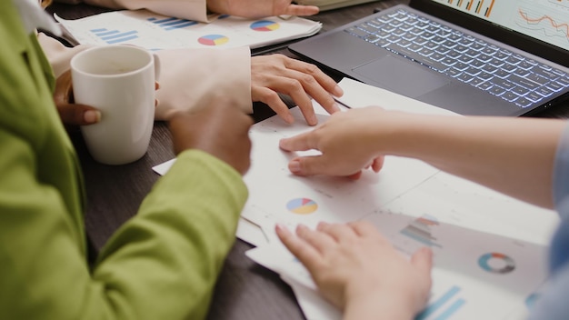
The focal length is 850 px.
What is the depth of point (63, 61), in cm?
76.1
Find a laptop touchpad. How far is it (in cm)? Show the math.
Position in the image: (401, 76)
Endpoints: (354, 69), (449, 82)
Apparent span = sqrt((449 - 354)^2 + (82 - 69)^2) = 96 px
Real span ≈ 9.9 cm
Depth = focal length * real span / apparent span = 850 * 9.9 / 96 = 87.7 cm
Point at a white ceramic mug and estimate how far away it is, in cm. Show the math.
Position in the image: (116, 100)
Endpoints: (113, 45), (122, 164)
Apparent span = sqrt((122 - 113)^2 + (164 - 45)^2) = 119 px
Real span ≈ 9.8 cm
Depth = focal length * real span / apparent span = 850 * 9.8 / 119 = 70.0 cm
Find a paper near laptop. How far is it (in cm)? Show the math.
Position in the image: (184, 30)
Endpoints: (64, 28), (315, 32)
Apparent span = sqrt((315 - 64)^2 + (32 - 28)^2) = 251 px
Real span ≈ 28.1 cm
Depth = focal length * real span / apparent span = 850 * 28.1 / 251 = 95.2 cm
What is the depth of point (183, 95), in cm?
79.3
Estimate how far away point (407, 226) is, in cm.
66.8
